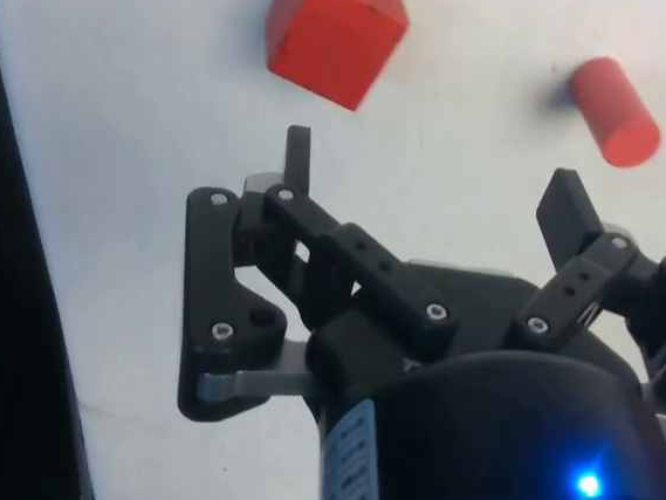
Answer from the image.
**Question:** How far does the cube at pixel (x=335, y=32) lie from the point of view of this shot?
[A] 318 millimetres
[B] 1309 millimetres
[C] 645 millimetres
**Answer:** A

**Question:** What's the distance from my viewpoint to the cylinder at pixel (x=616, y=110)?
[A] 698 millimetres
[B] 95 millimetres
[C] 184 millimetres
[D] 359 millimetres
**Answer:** D

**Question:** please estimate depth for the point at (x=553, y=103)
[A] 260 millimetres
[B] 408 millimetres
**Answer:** B

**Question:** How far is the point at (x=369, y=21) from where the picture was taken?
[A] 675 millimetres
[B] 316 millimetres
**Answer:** B

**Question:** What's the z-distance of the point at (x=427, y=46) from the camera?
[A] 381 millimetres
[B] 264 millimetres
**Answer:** A

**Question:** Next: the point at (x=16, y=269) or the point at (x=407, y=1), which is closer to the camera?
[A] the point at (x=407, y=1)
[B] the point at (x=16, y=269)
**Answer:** A

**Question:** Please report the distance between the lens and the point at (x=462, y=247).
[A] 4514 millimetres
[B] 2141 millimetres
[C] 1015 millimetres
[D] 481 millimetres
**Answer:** D

